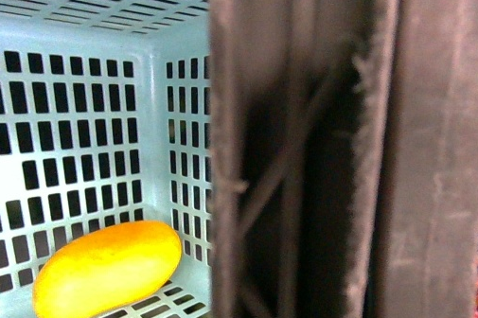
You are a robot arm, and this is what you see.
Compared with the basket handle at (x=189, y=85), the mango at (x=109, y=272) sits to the left in the photo.
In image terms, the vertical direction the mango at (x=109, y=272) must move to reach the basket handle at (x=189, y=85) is up.
